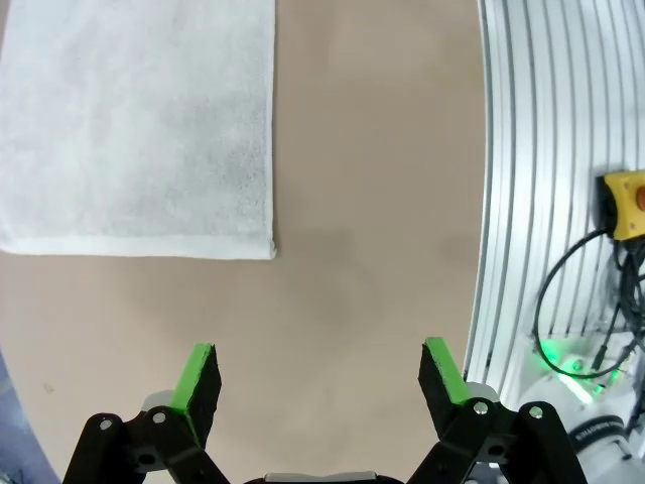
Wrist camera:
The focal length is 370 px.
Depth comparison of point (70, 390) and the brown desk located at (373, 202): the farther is point (70, 390).
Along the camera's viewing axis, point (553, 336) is 419 mm out.
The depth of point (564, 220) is 386 mm.
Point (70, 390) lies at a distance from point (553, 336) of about 639 mm.
